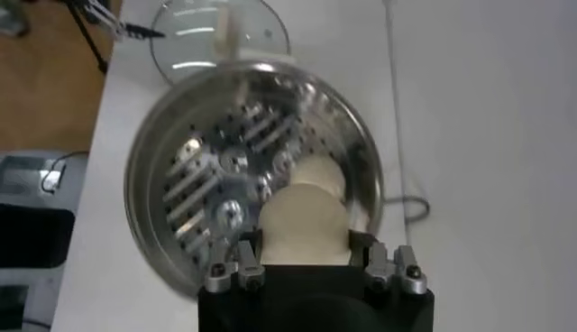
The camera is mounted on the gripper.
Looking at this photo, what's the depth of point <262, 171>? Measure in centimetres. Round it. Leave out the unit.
41
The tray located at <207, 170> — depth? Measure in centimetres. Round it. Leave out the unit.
39
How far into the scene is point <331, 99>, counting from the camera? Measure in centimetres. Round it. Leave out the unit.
38
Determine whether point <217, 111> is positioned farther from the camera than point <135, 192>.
yes
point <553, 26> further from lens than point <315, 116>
yes
